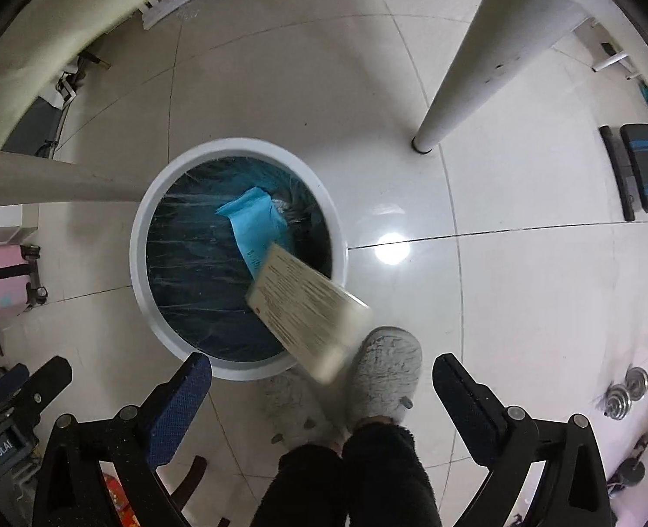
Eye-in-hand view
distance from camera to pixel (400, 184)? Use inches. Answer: approximately 18.8 inches
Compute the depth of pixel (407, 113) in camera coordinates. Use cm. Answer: approximately 46.0 centimetres
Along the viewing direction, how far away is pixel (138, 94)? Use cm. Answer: approximately 50.6 centimetres
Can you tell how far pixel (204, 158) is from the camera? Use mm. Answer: approximately 247 millimetres
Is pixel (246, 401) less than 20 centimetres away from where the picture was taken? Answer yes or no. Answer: no
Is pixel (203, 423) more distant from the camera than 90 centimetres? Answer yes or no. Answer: no
